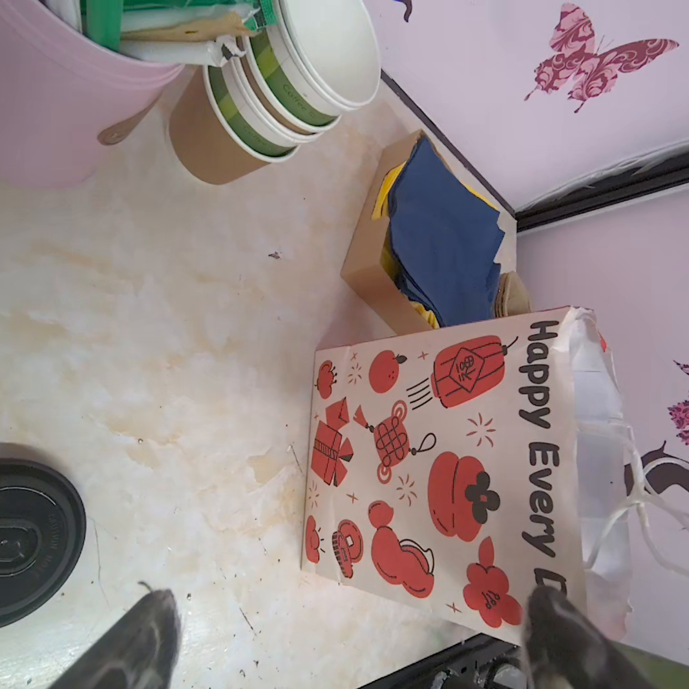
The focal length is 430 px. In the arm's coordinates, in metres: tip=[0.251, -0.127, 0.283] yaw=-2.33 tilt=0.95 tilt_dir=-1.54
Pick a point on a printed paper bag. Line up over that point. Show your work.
Printed paper bag: at (441, 480)
Going straight down, the gripper lands at: (60, 504)
Gap right in the picture ≈ 0.203 m
Gap up in the picture ≈ 0.009 m
Picture right, in the arm's axes = (cos(yaw), sin(yaw)) = (cos(-2.33), sin(-2.33)) = (-0.688, -0.725)
Picture up, in the arm's axes = (-sin(yaw), cos(yaw)) = (0.725, -0.688)
Move = gap right * picture right + gap up * picture up = 0.203 * (-0.688, -0.725) + 0.009 * (0.725, -0.688) = (-0.133, -0.153) m
New position = tip + move = (0.251, -0.127) + (-0.133, -0.153) = (0.118, -0.280) m
Distance to move = sqrt((-0.133)^2 + (-0.153)^2) = 0.203 m
Lined up to begin with (within 0.02 m)? 0.203 >= 0.02, so no
